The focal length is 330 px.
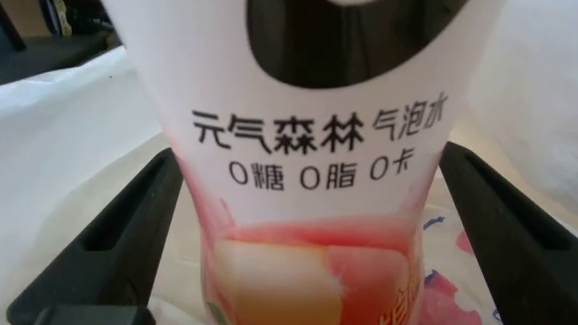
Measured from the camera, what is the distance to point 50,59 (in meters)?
0.39

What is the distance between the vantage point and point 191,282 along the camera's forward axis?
0.13m

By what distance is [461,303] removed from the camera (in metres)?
0.12

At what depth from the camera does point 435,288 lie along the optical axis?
0.13 m

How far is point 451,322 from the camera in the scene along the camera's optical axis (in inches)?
4.59

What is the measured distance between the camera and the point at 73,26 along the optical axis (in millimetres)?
492

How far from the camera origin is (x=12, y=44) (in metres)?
0.41

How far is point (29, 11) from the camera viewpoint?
0.47m

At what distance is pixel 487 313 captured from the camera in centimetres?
11.7

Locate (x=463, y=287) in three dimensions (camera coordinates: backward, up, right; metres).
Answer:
(-0.124, -0.049, 0.068)
